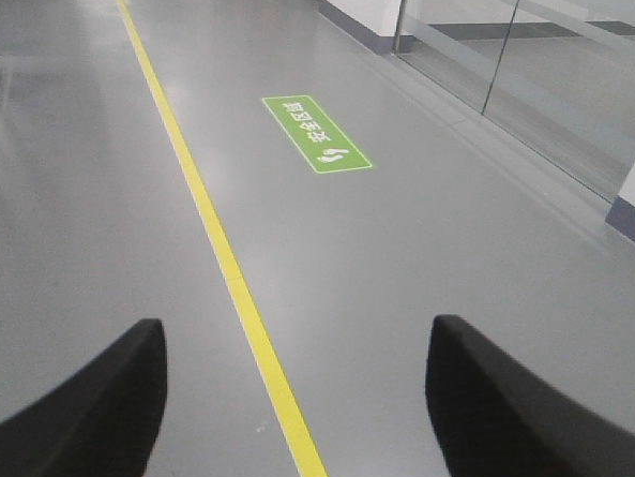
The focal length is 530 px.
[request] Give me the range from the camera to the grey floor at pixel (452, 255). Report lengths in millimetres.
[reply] 1773
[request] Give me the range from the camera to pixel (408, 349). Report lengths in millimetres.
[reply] 1420
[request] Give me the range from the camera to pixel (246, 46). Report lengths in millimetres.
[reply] 3254
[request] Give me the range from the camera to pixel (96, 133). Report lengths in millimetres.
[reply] 2168
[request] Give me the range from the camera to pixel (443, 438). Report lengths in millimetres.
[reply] 114
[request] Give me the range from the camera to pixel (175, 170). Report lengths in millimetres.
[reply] 2005
